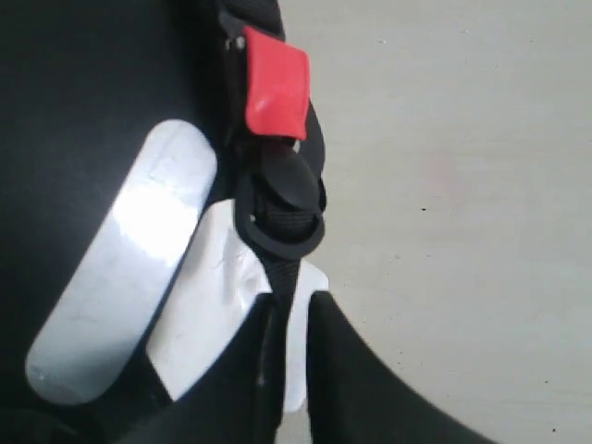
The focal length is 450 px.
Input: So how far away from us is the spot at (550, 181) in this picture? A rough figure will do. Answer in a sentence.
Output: The depth of the spot at (550, 181) is 43 centimetres.
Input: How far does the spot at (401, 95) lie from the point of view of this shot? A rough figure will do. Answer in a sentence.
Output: The spot at (401, 95) lies at roughly 51 centimetres from the camera.
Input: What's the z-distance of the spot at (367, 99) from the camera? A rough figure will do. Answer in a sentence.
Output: Seen from the camera, the spot at (367, 99) lies at a depth of 52 centimetres.
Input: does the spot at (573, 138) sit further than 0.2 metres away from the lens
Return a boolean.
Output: true
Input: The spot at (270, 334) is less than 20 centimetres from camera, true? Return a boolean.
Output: true
